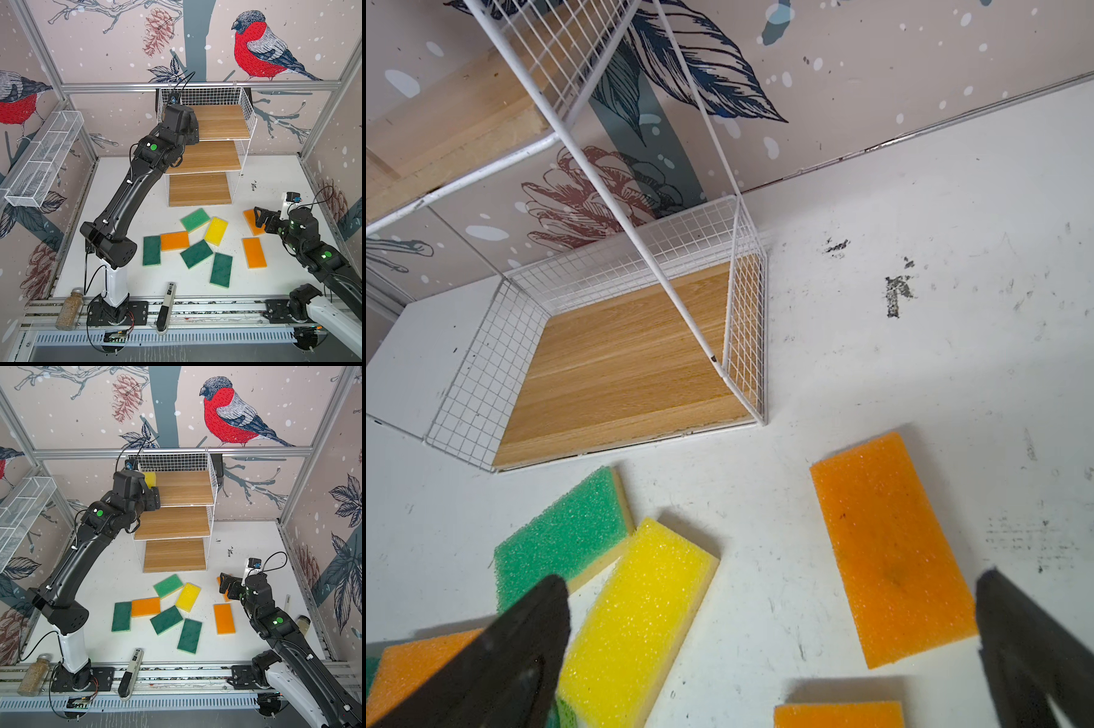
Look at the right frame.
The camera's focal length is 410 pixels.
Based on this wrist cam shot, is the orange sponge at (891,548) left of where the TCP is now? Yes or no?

no

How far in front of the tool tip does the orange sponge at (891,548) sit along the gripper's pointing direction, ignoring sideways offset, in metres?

about 0.113 metres

